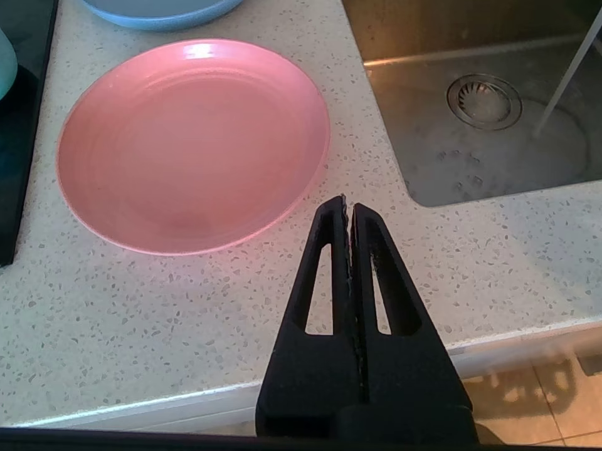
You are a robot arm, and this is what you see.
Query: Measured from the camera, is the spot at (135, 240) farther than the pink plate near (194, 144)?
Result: no
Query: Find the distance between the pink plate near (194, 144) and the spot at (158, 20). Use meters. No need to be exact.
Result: approximately 0.14 meters
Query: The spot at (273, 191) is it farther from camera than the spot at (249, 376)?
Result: yes
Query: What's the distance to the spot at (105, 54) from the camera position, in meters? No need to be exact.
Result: approximately 0.39 meters
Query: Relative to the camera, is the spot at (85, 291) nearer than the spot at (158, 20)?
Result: yes
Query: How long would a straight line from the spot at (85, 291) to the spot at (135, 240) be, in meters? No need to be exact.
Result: approximately 0.05 meters
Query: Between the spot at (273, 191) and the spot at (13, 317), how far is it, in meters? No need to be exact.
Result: approximately 0.20 meters
